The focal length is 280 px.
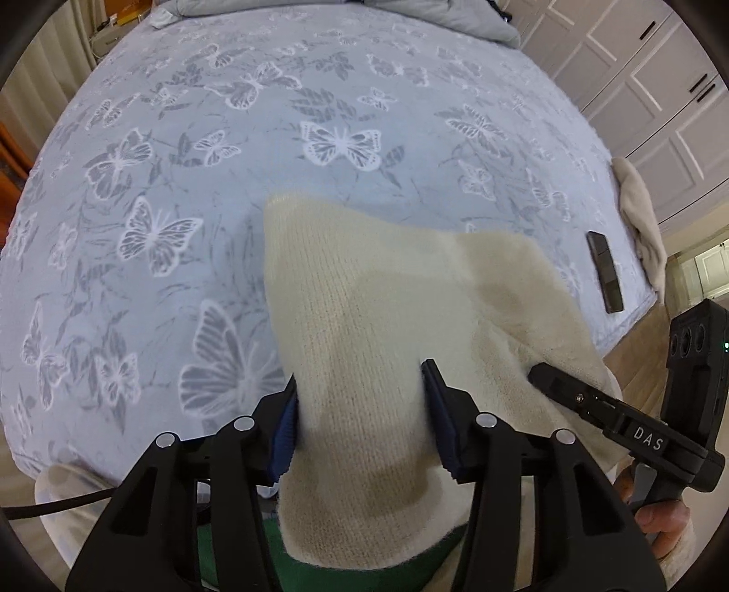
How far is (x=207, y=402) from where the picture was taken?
22.2 centimetres

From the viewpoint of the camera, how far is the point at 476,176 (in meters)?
0.37

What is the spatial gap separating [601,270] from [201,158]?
68.3cm

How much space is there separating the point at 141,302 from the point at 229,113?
298mm

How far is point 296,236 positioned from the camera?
0.15 meters

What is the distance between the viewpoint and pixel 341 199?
12.31 inches

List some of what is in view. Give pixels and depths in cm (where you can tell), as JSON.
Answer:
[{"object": "cream knitted garment", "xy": [364, 300]}, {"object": "grey quilt", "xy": [410, 11]}, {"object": "cream cloth", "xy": [643, 218]}, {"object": "blue butterfly bedspread", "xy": [191, 173], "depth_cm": 28.1}]

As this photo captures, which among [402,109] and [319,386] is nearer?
[319,386]

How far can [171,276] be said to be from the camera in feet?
0.81

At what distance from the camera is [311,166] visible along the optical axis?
12.51 inches

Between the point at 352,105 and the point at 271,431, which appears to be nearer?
the point at 271,431

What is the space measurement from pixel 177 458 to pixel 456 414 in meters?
0.09

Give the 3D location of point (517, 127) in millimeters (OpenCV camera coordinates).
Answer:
(338, -372, 465)

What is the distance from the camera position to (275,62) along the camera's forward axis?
0.38 metres

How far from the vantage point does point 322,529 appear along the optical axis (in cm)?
7.4

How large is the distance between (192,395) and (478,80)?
0.83m

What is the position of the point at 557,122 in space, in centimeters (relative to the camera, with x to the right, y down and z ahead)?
(56.2, -50.8, 55.1)

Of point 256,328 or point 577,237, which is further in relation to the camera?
point 577,237
